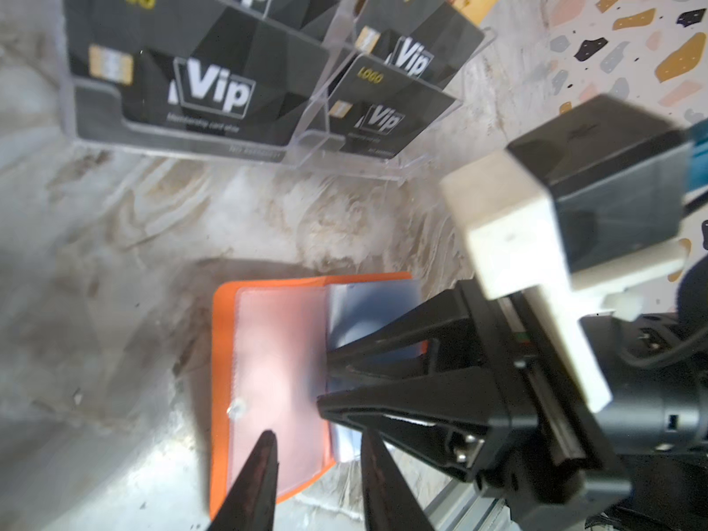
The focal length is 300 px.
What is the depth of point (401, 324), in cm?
15.2
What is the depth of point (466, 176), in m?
0.087
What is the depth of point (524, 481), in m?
0.113
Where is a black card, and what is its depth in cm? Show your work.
Location: (384, 105)
Endpoints: (363, 154), (404, 73)
Apparent size = sqrt((404 - 363)**2 + (154 - 73)**2) = 91 px
Actual size ~ 5.3 cm
Depth = focal length * actual size / apparent size = 300 * 5.3 / 91 = 17.5 cm
